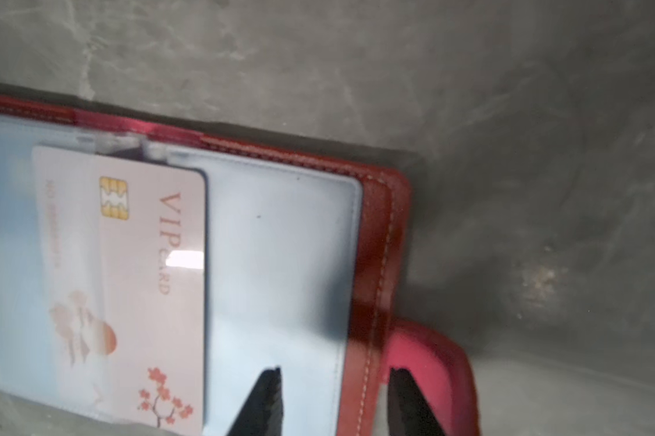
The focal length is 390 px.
In the camera's picture, would you move the gripper up or down to point at the red card holder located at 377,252? Answer in a sentence. Answer: Shift up, then it points at the red card holder.
find the forward offset of the pale pink VIP card from the fingertips along the tool axis
Tell me briefly. Answer: Around 34 millimeters to go.
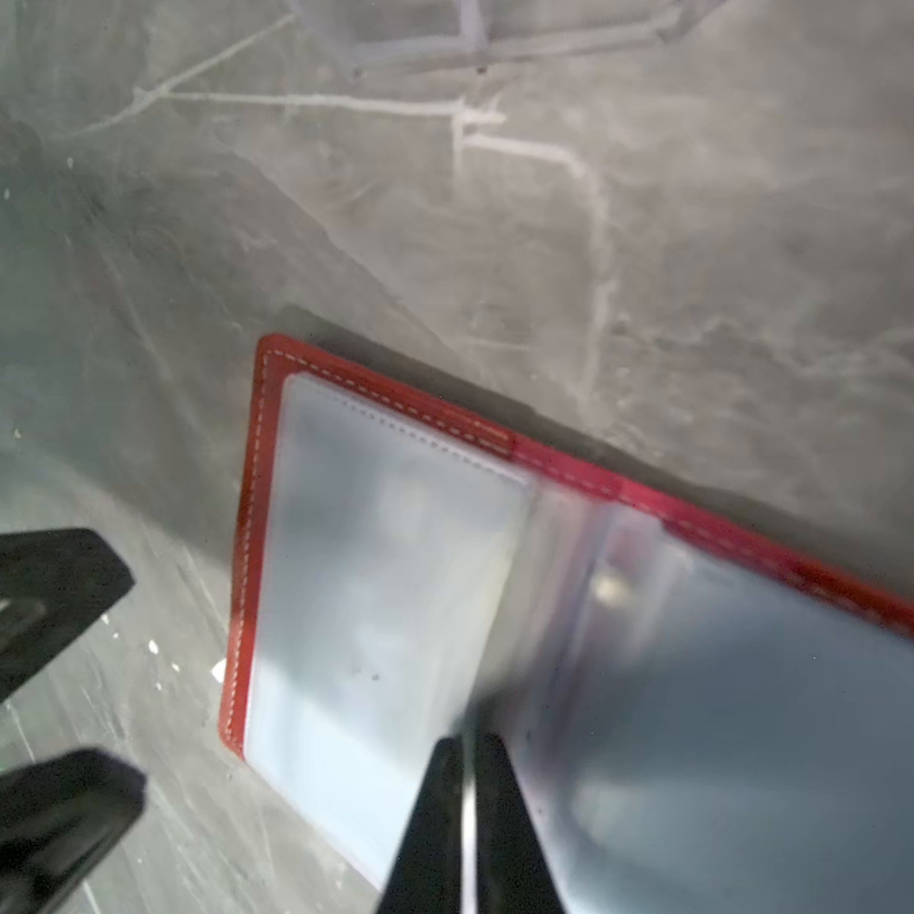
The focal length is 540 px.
In the camera's picture, would you move the gripper up or down to point at the red card holder located at 249,528? Answer in a sentence. Answer: Shift up, then it points at the red card holder located at 249,528.
find the forward offset of the red card holder located at 249,528 from the fingertips along the tool axis
Tell me briefly. Answer: Around 46 millimeters to go.
